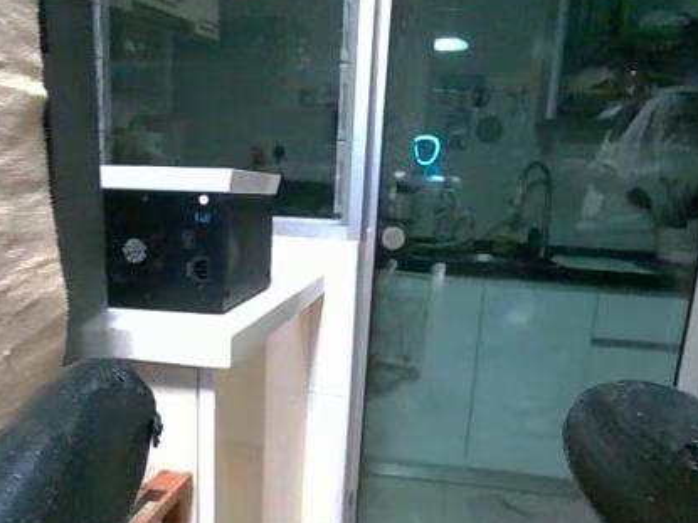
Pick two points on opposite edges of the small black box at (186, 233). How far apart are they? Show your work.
True size ≈ 13.0 cm
Endpoints: (183, 310), (188, 192)
Size in pixels = √((188 − 183)² + (310 − 192)²) = 118 px
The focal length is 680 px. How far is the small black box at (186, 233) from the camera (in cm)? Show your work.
Distance from the camera = focal length × true size ÷ size in pixels = 680 × 13.0 ÷ 118 = 74.9 cm
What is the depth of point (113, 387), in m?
0.090
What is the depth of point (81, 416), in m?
0.078
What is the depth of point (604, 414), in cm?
9.0
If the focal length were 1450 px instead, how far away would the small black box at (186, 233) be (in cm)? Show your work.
Distance from the camera = focal length × true size ÷ size in pixels = 1450 × 13.0 ÷ 118 = 159.7 cm
